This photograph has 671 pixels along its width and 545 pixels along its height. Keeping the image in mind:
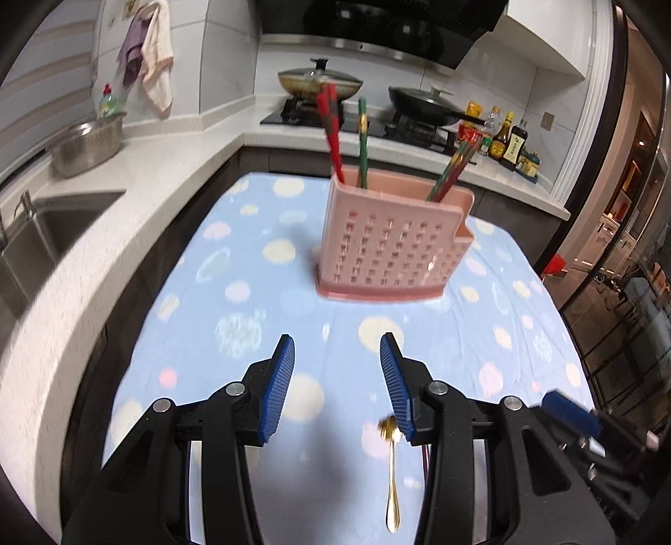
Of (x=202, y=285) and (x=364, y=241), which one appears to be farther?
(x=202, y=285)

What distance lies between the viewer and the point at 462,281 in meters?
0.386

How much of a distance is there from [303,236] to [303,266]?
0.216 feet

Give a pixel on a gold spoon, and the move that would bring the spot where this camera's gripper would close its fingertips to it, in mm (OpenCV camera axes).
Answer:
[393,474], offset (52, 148, 45)

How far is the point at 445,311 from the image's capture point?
1.087 ft

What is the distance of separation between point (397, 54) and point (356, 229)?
1.102m

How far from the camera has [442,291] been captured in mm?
353

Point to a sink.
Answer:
[42, 227]

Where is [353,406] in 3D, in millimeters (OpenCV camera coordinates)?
(16, 129, 222)

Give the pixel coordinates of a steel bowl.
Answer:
(88, 143)

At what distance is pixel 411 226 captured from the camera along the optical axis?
25.0 cm

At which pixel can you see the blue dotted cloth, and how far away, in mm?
(235, 302), 281 mm

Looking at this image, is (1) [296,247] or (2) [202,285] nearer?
(2) [202,285]

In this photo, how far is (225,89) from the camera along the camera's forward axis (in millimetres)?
674

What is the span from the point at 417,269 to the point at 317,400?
18.6cm

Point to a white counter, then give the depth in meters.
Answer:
(139,176), 0.367 meters

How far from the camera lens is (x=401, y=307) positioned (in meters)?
0.323

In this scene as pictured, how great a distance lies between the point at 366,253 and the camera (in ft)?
0.897

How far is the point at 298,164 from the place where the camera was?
70.2cm

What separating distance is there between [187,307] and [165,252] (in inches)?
6.21

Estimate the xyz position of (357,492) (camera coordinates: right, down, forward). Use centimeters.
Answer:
(1.9, 18.9, 16.0)

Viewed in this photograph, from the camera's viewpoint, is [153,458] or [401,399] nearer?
[153,458]

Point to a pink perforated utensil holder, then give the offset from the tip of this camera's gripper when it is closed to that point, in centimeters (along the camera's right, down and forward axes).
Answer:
(390,243), offset (5.7, -6.4, 13.4)
